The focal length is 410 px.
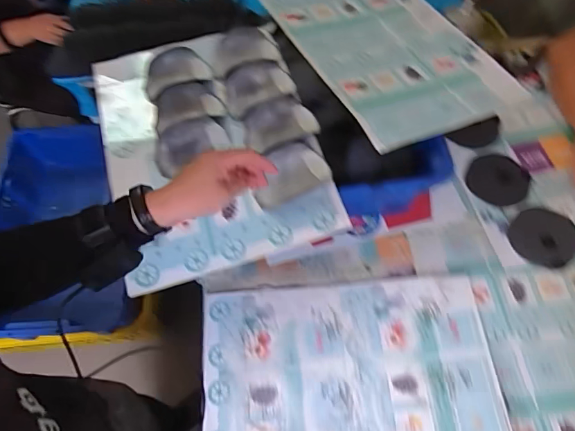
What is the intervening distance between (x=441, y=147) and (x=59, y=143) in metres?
1.21

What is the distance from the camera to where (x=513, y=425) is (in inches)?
28.65

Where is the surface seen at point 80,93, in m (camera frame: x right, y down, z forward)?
(-0.599, -0.352, 1.177)

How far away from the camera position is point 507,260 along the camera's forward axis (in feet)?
2.83

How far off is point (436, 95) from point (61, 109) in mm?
1215

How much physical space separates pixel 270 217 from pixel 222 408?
0.36m

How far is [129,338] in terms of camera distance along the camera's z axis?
1.34 metres

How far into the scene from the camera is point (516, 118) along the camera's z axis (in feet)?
3.57

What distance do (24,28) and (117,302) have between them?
81.1 centimetres

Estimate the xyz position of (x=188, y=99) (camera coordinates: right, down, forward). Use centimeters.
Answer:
(-19.6, -23.0, 80.6)

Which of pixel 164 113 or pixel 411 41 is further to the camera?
pixel 411 41

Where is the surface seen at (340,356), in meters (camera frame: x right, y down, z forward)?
(0.101, 0.268, 0.772)

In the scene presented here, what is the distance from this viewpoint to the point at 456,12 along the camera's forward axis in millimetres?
1028

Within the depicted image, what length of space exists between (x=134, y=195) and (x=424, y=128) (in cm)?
55.0

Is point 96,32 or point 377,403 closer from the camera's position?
point 377,403

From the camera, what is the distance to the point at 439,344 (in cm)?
77.5

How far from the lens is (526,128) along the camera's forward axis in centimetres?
108.3

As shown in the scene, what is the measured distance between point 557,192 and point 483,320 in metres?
0.36

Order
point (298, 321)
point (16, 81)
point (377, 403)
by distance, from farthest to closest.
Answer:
1. point (16, 81)
2. point (298, 321)
3. point (377, 403)

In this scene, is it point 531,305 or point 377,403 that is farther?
point 531,305

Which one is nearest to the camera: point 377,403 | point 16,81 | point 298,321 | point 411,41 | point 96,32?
point 377,403

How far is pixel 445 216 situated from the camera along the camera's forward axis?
89.7cm

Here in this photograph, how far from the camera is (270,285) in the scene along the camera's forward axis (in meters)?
0.84
